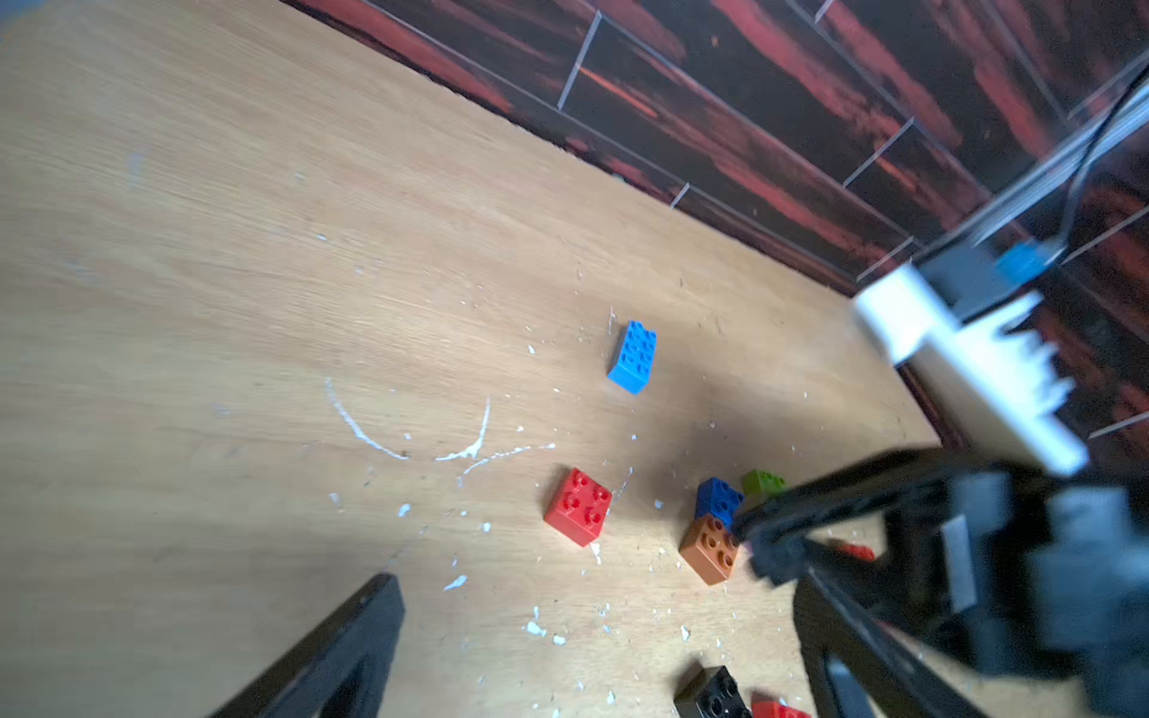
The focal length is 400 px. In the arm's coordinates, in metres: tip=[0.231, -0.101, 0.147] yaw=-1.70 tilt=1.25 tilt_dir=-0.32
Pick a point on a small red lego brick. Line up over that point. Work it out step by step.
Small red lego brick: pixel (576, 514)
Going straight down, the gripper lands at: (436, 668)
Gap right in the picture ≈ 0.063 m
Gap up in the picture ≈ 0.075 m
Picture right, in the arm's axes = (cos(yaw), sin(yaw)) = (cos(-1.70), sin(-1.70)) = (-0.129, -0.992)
Picture up, in the arm's axes = (-sin(yaw), cos(yaw)) = (0.992, -0.129)
Move = gap right × picture right + gap up × picture up = 0.063 × (-0.129, -0.992) + 0.075 × (0.992, -0.129) = (0.066, -0.072) m
New position = tip + move = (0.231, -0.101) + (0.066, -0.072) = (0.297, -0.173) m
Distance to move = √(0.066² + (-0.072)²) = 0.098 m
Lined up before the move (within 0.02 m)? 0.098 ≥ 0.02, so no
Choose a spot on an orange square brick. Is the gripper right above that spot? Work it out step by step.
Orange square brick: pixel (708, 549)
Going straight down, the gripper lands at: (436, 668)
Gap right in the picture ≈ 0.163 m
Gap up in the picture ≈ 0.071 m
Picture right, in the arm's axes = (cos(yaw), sin(yaw)) = (cos(-1.70), sin(-1.70)) = (-0.129, -0.992)
Picture up, in the arm's axes = (-sin(yaw), cos(yaw)) = (0.992, -0.129)
Move = gap right × picture right + gap up × picture up = 0.163 × (-0.129, -0.992) + 0.071 × (0.992, -0.129) = (0.049, -0.171) m
New position = tip + move = (0.231, -0.101) + (0.049, -0.171) = (0.280, -0.272) m
Distance to move = √(0.049² + (-0.171)²) = 0.178 m
Lined up (within 0.02 m)? 0.178 ≥ 0.02, so no
